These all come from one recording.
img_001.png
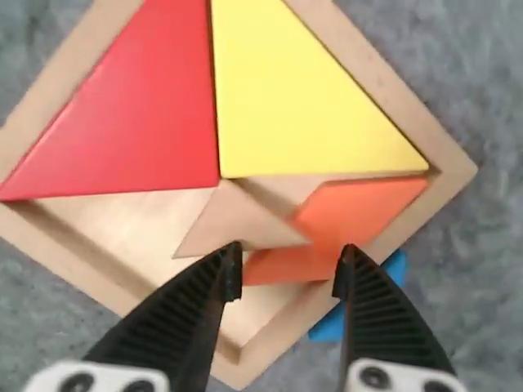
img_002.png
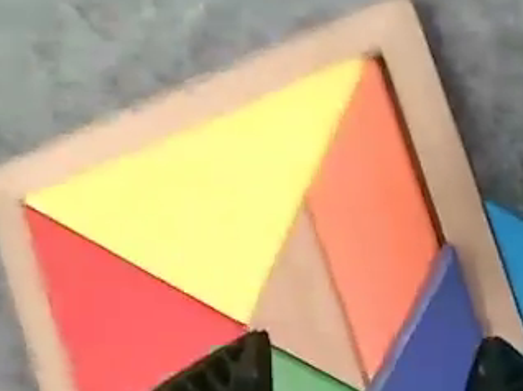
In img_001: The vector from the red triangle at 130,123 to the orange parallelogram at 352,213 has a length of 7.9 cm.
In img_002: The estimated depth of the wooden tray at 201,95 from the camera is 19.2 cm.
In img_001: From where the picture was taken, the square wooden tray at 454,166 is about 13.0 cm away.
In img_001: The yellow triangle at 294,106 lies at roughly 11.8 cm from the camera.
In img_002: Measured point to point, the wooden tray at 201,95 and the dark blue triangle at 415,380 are 8.8 cm apart.
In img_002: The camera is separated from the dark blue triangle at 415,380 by 17.4 cm.
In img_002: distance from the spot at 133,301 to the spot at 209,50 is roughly 6.9 cm
